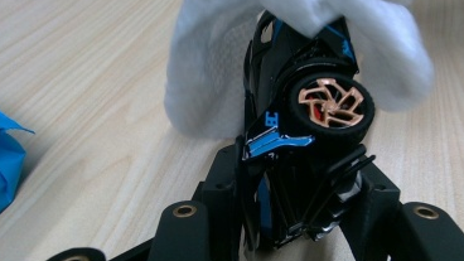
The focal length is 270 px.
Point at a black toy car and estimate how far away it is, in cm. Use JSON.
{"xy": [310, 107], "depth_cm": 6.2}
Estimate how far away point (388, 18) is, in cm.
6.8
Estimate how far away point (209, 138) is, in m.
0.136
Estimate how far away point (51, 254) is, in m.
0.112
